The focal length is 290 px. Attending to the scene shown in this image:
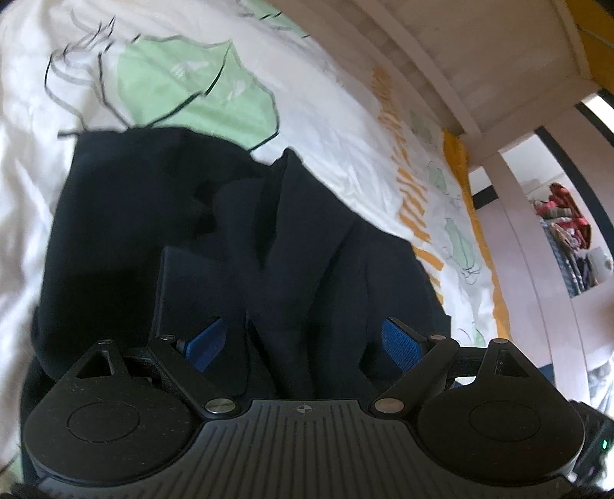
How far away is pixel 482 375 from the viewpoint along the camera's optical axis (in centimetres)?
6.4

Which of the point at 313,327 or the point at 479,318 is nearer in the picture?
the point at 313,327

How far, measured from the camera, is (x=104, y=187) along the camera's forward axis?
13.4 centimetres

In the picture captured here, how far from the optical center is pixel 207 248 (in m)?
0.187

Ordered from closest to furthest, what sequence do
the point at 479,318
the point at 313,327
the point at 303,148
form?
1. the point at 313,327
2. the point at 303,148
3. the point at 479,318

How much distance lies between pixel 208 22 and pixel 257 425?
48.3cm

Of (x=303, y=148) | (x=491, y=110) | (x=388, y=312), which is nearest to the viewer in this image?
(x=388, y=312)

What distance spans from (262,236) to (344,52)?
796mm

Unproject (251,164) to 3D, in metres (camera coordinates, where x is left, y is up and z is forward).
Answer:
(0.048, 0.083, 0.249)

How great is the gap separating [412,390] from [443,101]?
129.8 cm

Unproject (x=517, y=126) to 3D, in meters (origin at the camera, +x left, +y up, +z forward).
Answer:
(-0.985, 0.594, 0.937)

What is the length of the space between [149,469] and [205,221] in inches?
6.93

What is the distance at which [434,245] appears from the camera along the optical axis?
0.507m

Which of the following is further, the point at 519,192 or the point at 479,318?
the point at 519,192

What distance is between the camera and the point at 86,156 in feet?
0.427

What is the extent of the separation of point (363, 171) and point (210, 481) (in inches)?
17.92

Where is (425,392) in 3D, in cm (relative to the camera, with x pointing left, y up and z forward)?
(-3.2, -3.6, 6.5)

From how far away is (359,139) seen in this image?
0.486 metres

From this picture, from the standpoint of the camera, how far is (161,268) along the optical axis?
15.1 centimetres

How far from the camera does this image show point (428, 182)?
2.263 ft

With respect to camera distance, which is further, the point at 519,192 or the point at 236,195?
the point at 519,192

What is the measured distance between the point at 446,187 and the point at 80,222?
0.918 meters

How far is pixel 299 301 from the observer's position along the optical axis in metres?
0.195
